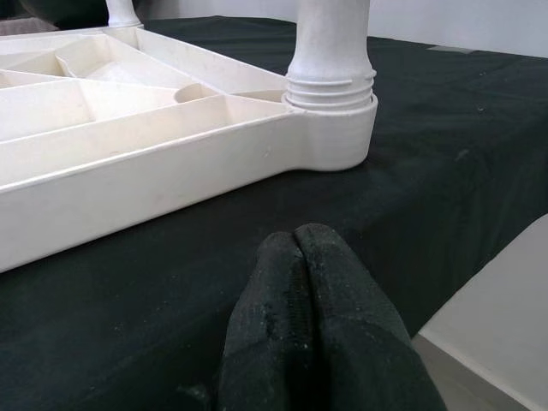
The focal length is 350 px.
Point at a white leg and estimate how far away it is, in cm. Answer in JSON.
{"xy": [331, 73], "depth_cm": 18.1}
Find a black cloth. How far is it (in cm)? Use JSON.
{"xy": [113, 323], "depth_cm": 12.7}
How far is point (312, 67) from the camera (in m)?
0.182
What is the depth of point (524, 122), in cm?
26.6
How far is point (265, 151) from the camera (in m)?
0.189
